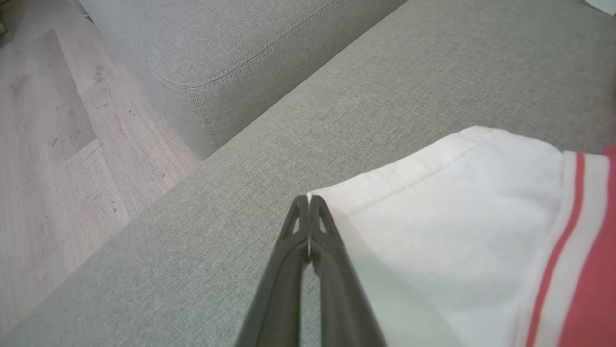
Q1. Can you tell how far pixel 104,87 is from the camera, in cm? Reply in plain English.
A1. 91.4 cm, roughly.

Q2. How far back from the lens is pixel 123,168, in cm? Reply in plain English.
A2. 70.9 cm, roughly.

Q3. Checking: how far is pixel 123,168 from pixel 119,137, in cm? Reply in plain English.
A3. About 14.5 cm apart.

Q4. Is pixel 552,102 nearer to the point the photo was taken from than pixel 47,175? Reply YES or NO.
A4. YES

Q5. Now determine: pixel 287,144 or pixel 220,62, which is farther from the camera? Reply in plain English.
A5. Pixel 220,62 is deeper.

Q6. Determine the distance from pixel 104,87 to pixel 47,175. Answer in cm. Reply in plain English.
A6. Roughly 39.8 cm.

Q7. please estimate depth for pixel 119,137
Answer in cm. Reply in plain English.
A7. About 77.3 cm.

